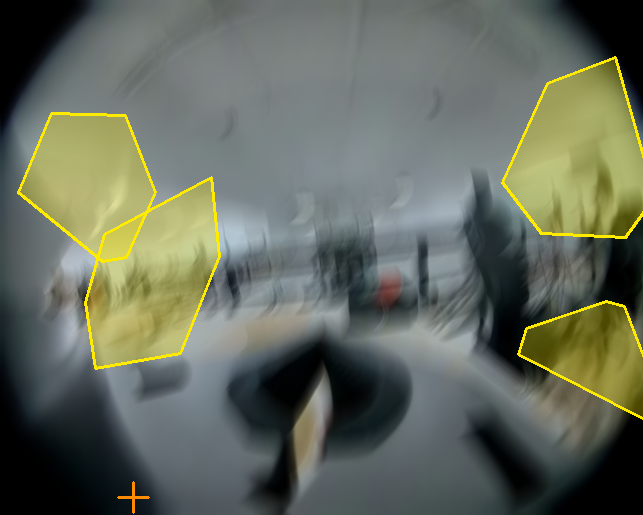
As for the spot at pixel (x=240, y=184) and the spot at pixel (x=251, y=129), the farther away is the spot at pixel (x=240, y=184).
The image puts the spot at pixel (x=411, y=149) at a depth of 3.32 metres.
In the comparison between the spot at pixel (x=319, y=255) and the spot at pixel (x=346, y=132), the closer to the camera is the spot at pixel (x=319, y=255).
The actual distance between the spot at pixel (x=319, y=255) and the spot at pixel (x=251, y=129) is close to 3.15 metres.
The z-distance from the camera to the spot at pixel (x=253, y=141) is 2.61 metres.
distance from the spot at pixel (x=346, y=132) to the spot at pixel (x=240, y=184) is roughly 2.83 metres
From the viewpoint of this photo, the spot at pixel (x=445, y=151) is 2.89 metres away.
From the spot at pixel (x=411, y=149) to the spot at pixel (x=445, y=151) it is 0.93 metres.
